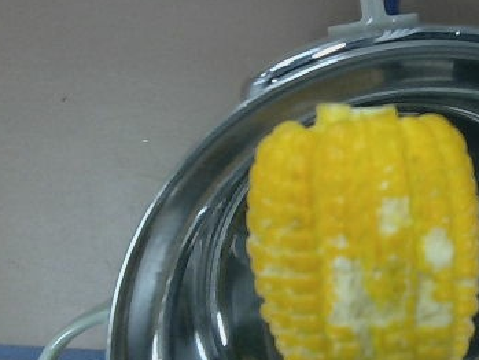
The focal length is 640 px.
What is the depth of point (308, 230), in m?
0.13
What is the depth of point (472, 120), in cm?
28.7
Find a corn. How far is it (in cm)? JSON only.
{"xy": [363, 217], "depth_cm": 12.3}
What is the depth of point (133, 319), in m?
0.24
